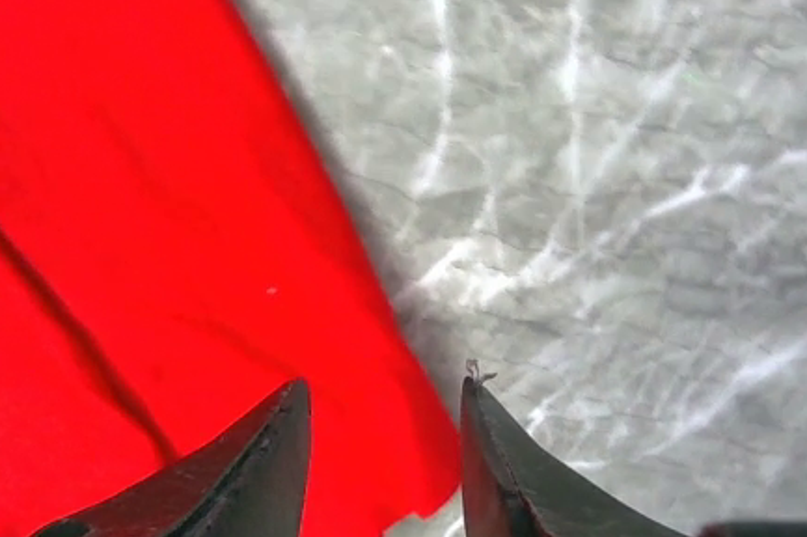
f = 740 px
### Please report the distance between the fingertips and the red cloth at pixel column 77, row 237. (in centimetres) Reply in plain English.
Around 13.5 centimetres to the red cloth.

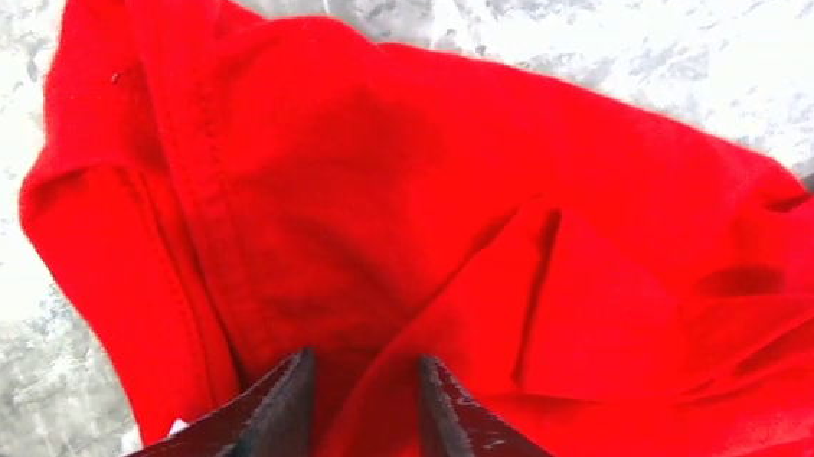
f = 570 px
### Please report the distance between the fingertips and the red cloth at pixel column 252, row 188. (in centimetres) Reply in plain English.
Around 5.4 centimetres to the red cloth.

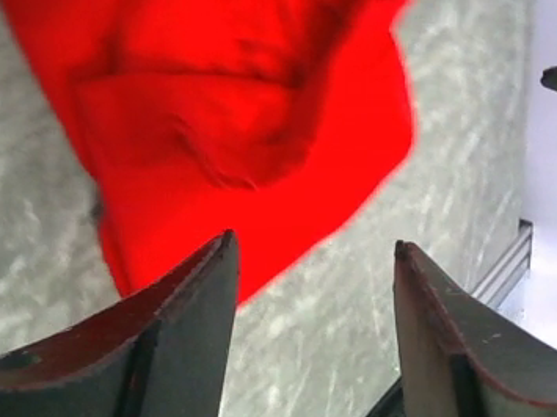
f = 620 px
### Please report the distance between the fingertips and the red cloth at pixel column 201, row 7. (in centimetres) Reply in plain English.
Around 16.7 centimetres to the red cloth.

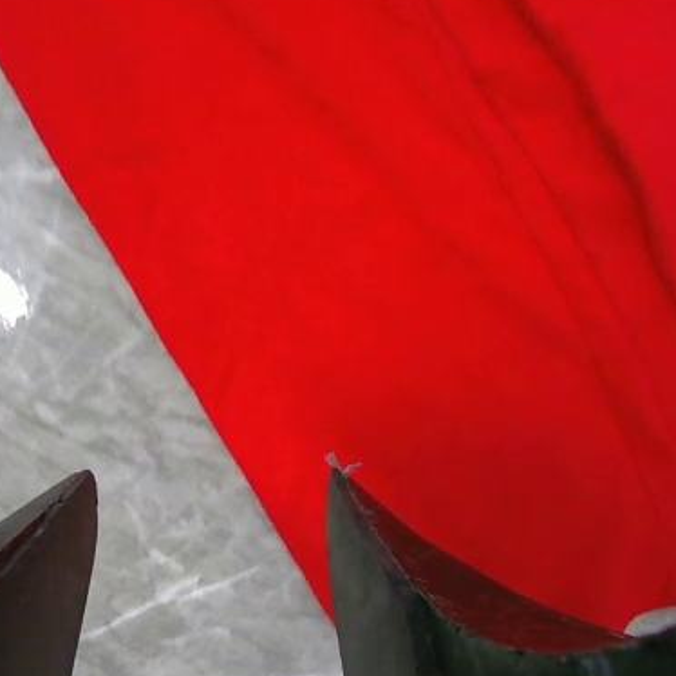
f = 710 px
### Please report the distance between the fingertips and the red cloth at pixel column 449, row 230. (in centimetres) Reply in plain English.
Around 12.6 centimetres to the red cloth.

